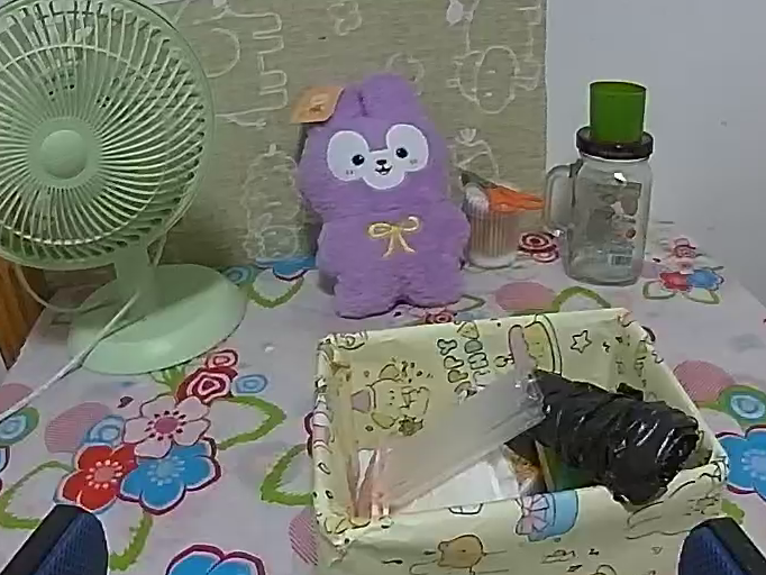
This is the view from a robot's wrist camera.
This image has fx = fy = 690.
the green fan camera range (millimetres) = 414
breadth of the purple plush bunny (millimetres) = 120
the yellow cartoon-print box distance to camera (millimetres) = 298
dist the green fan at (72,109) to the purple plush bunny at (377,160) (millimetres) = 275
